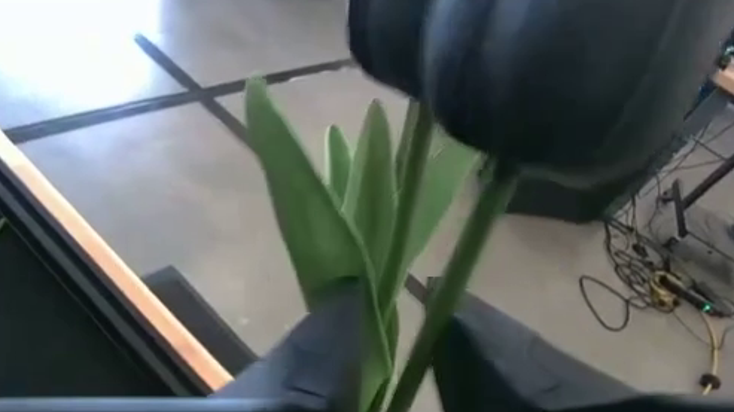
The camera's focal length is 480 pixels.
Is distance camera to the point at (x=468, y=139) smaller than 4 cm? (yes/no)
no
Is distance camera to the green stem @ (x=445, y=296) smaller than 4 cm? (yes/no)
no
Where along the depth axis is the point at (x=66, y=82), counting from the camera, in centimetres? Digits only.
169.0
